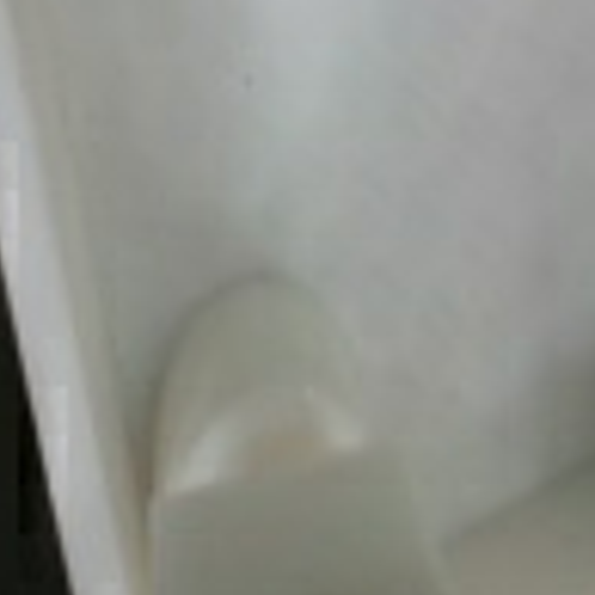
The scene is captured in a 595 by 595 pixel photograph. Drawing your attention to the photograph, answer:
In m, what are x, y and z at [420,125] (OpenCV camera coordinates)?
(0.019, -0.015, 0.151)

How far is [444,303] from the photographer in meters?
0.157

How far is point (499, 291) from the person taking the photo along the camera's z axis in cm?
15.8

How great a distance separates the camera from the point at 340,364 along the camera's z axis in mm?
144

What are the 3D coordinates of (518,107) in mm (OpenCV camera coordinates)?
(35, -17, 153)

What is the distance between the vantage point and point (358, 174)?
151 millimetres

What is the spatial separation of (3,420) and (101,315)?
19 millimetres

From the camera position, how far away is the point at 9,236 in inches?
4.57

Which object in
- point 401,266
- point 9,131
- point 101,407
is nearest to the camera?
point 9,131

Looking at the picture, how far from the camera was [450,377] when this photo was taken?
15.9cm

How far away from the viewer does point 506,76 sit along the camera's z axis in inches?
5.97

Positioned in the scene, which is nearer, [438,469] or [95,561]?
[95,561]

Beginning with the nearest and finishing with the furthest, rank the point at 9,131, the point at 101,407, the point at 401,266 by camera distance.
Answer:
the point at 9,131, the point at 101,407, the point at 401,266

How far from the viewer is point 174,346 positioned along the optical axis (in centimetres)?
15.1

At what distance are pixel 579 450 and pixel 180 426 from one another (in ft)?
0.234

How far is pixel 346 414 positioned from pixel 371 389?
0.026 meters

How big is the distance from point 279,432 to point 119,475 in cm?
2.5

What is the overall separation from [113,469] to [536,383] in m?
0.071

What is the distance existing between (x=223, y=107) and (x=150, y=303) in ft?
0.068

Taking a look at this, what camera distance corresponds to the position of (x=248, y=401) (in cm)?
12.7

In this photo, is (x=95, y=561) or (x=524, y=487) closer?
(x=95, y=561)

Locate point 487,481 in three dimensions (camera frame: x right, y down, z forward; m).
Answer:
(0.032, 0.017, 0.164)
